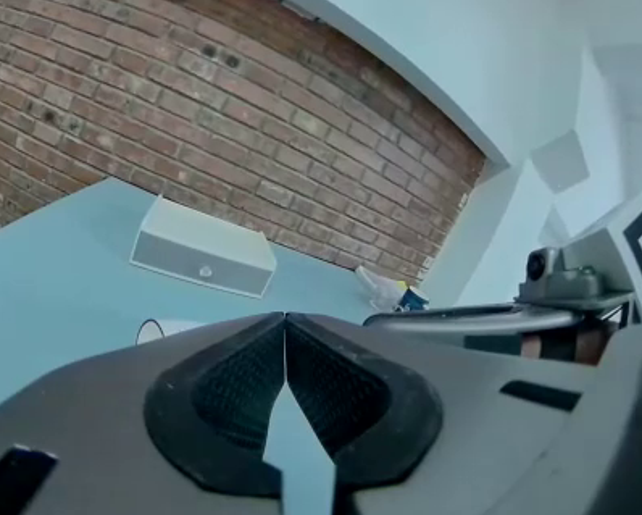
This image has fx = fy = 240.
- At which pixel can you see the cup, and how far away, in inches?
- [154, 331], 7.8 inches
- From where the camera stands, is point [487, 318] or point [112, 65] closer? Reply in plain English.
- Pretty sure it's point [487, 318].
